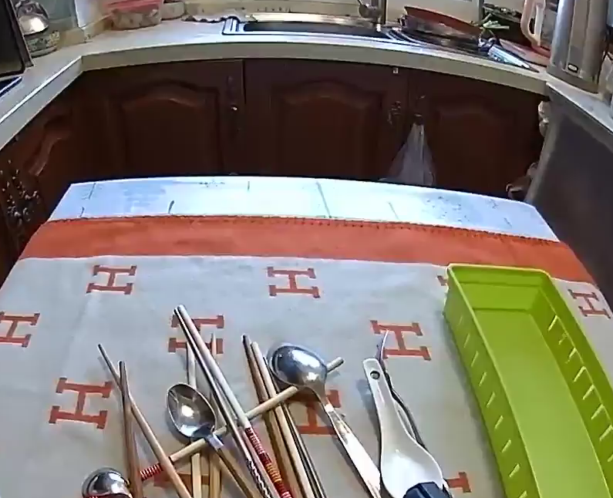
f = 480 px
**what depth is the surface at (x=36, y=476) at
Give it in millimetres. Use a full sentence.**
The range from the camera to the surface at (x=36, y=476) is 254 millimetres.

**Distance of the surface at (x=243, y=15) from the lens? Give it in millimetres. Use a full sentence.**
The surface at (x=243, y=15) lies at roughly 1312 millimetres from the camera.

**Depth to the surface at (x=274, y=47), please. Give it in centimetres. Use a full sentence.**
From the viewpoint of this photo, the surface at (x=274, y=47) is 95 centimetres away.

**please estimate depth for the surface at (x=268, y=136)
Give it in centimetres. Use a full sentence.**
Along the camera's viewing axis, the surface at (x=268, y=136) is 106 centimetres out.

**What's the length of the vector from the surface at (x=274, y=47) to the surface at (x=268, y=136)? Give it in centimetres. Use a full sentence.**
The surface at (x=268, y=136) lies at a distance from the surface at (x=274, y=47) of about 21 centimetres.

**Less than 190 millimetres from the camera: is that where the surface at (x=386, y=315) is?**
No

